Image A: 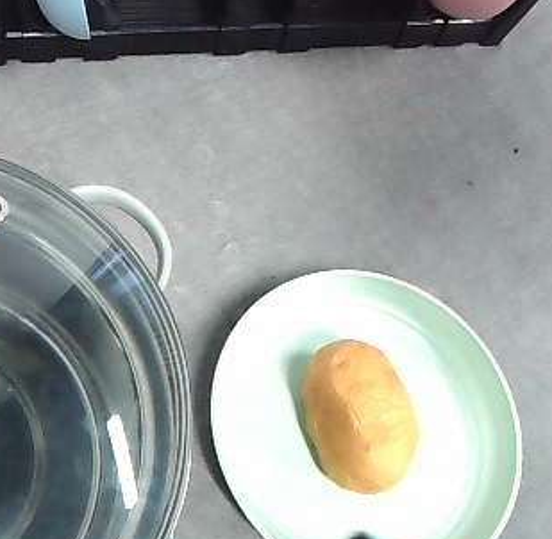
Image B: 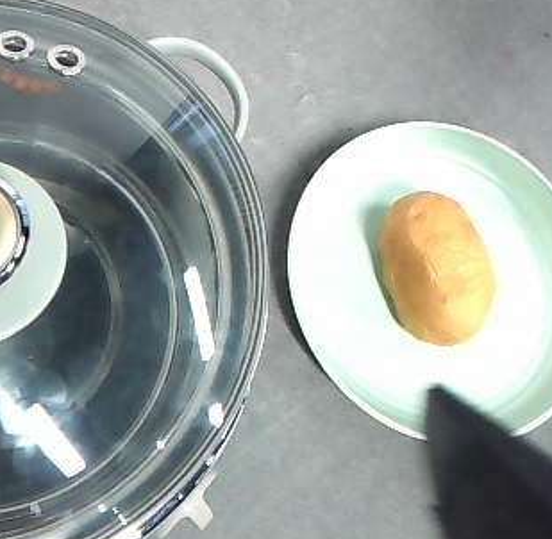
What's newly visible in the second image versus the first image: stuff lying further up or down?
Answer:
down
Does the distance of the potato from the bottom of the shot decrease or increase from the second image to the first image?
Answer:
decrease
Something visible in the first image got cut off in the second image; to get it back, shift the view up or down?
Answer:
up
